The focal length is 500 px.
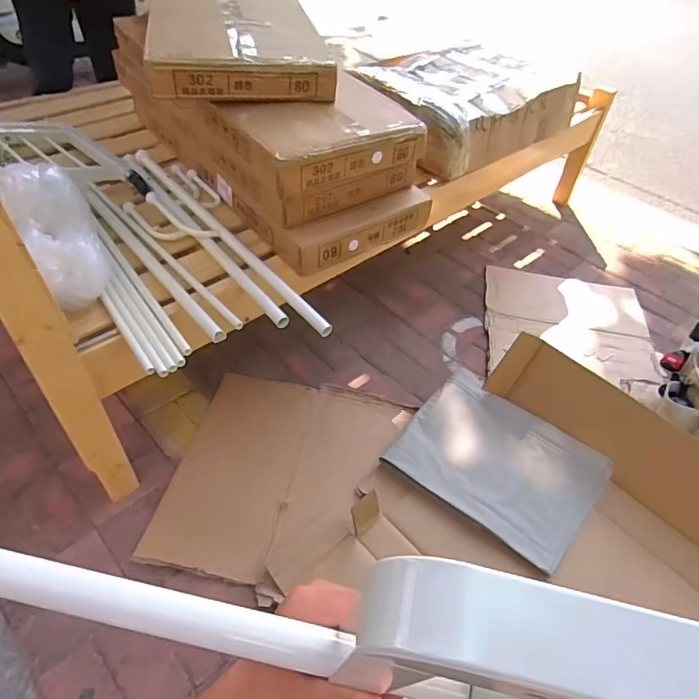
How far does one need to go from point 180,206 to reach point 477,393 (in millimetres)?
872

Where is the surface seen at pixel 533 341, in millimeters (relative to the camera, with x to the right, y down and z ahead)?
(466, -19, 1260)

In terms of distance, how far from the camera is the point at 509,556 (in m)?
1.062

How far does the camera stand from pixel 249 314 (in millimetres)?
1129

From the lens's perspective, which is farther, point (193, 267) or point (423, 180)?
point (423, 180)

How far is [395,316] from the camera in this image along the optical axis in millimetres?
1668

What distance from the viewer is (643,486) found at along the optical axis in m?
1.182

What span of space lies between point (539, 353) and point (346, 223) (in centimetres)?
58.6

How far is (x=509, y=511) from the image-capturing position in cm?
111.3

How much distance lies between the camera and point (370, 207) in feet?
3.757

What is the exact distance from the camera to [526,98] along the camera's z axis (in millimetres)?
1524

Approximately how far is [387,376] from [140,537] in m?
0.764

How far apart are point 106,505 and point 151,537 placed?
6.03 inches

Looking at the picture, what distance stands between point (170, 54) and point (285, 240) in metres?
0.417

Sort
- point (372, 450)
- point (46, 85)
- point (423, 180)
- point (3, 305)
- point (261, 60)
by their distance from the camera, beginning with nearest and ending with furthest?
point (3, 305) < point (261, 60) < point (372, 450) < point (423, 180) < point (46, 85)

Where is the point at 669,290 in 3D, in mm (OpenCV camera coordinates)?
(1212, -222, 1900)

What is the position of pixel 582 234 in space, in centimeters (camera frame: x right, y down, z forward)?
(99.4, -48.9, 213.3)

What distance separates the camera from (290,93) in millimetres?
1046

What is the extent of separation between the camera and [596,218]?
2.231 metres

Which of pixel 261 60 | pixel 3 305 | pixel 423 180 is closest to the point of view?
pixel 3 305

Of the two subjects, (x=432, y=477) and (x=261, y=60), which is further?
(x=432, y=477)

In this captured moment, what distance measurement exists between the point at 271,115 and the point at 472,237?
3.897 feet

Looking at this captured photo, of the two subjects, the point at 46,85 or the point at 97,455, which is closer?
the point at 97,455
